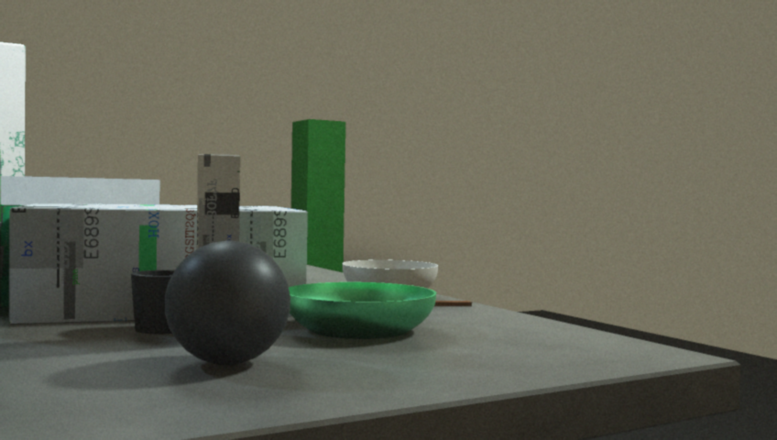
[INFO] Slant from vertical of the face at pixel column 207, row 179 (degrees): 0
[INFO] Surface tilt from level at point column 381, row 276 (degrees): 79
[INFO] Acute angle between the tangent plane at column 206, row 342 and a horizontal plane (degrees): 62
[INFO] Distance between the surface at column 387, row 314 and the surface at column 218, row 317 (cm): 12.9
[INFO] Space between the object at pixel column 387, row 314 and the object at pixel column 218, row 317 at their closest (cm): 4.4
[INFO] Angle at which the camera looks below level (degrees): 2
